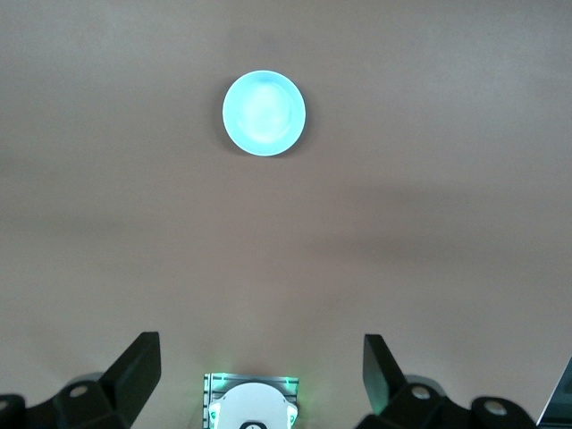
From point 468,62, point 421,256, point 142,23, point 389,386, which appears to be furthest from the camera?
point 421,256

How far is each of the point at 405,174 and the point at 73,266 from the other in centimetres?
59.9

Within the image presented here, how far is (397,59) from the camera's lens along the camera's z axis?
0.52 meters

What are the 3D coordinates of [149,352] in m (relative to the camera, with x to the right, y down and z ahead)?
(-0.056, 0.055, 0.138)

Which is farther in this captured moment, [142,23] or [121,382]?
[142,23]

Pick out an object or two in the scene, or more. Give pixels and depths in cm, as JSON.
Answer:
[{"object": "blue bowl", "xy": [264, 113], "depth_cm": 53.6}]

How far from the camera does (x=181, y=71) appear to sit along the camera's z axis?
51.4 cm

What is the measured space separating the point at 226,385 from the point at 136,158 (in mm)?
484

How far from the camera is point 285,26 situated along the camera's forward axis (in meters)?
0.50

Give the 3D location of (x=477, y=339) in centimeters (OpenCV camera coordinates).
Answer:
(38.3, 25.0, 69.4)

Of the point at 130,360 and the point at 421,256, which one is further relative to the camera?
the point at 421,256

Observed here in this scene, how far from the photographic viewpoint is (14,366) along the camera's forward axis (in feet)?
2.21

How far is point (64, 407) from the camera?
0.321 ft

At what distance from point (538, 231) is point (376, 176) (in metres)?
0.32

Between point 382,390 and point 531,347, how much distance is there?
0.78m

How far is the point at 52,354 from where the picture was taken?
667 mm

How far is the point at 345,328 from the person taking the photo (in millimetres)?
674

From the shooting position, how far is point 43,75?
508 mm
